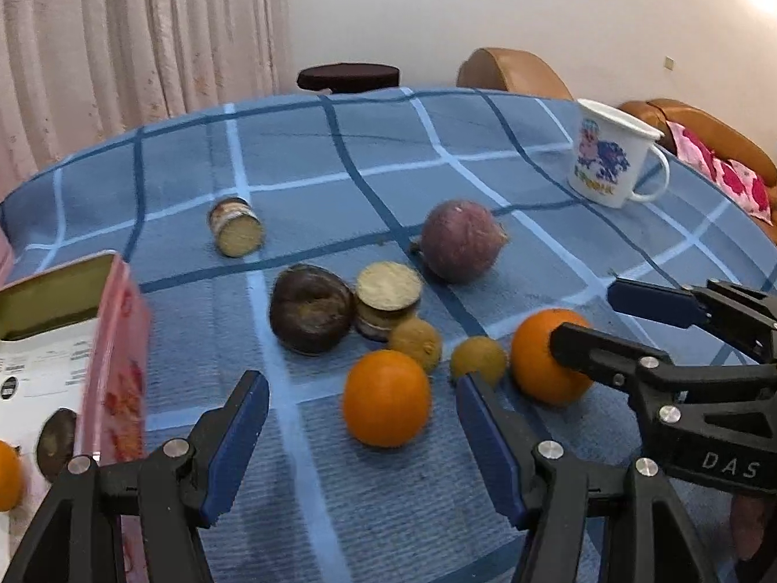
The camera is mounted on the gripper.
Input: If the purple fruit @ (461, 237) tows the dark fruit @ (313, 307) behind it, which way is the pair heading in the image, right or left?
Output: Right.
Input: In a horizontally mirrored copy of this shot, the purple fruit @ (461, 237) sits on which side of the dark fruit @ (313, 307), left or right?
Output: Left.
